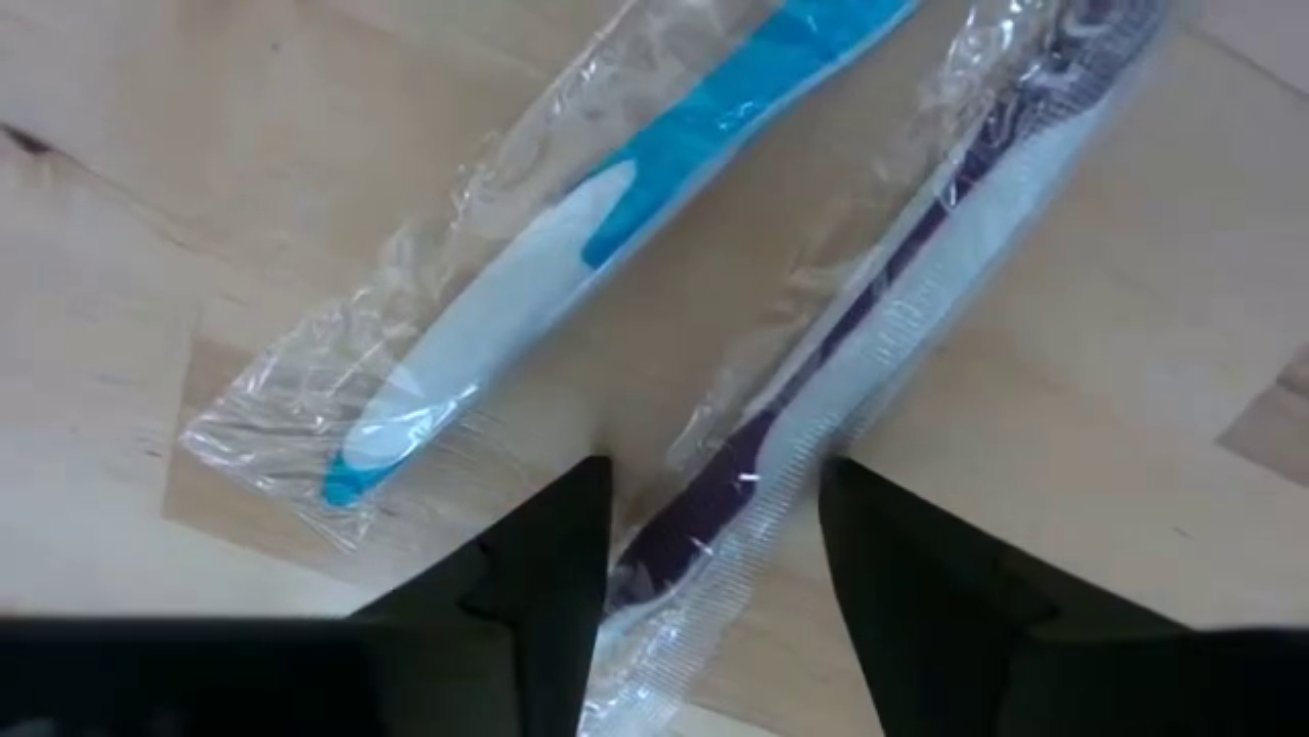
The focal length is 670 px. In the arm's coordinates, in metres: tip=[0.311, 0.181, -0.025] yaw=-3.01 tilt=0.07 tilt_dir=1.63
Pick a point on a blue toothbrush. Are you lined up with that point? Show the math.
Blue toothbrush: pixel (614, 203)
Spot straight below the gripper: (719, 484)
Offset right in the picture ≈ -0.015 m
Offset up in the picture ≈ 0.048 m
Picture right, in the arm's axes = (cos(yaw), sin(yaw)) = (cos(-3.01), sin(-3.01)) = (-0.991, -0.131)
Picture up, in the arm's axes = (-sin(yaw), cos(yaw)) = (0.131, -0.991)
Move = offset right * picture right + offset up * picture up = -0.015 * (-0.991, -0.131) + 0.048 * (0.131, -0.991) = (0.021, -0.046) m
Target = tip + move = (0.311, 0.181) + (0.021, -0.046) = (0.332, 0.135) m
Distance to move = sqrt(0.021^2 + (-0.046)^2) = 0.051 m
Lined up (within 0.02 m)? 0.051 >= 0.02, so no
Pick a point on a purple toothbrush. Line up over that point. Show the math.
Purple toothbrush: pixel (900, 308)
Spot straight below the gripper: (719, 484)
Offset right in the picture ≈ 0.020 m
Offset up in the picture ≈ 0.036 m
Picture right, in the arm's axes = (cos(yaw), sin(yaw)) = (cos(-3.01), sin(-3.01)) = (-0.991, -0.131)
Picture up, in the arm's axes = (-sin(yaw), cos(yaw)) = (0.131, -0.991)
Move = offset right * picture right + offset up * picture up = 0.020 * (-0.991, -0.131) + 0.036 * (0.131, -0.991) = (-0.015, -0.038) m
Target = tip + move = (0.311, 0.181) + (-0.015, -0.038) = (0.296, 0.143) m
Distance to move = sqrt((-0.015)^2 + (-0.038)^2) = 0.041 m
Lined up before moving (within 0.02 m)? 0.041 >= 0.02, so no
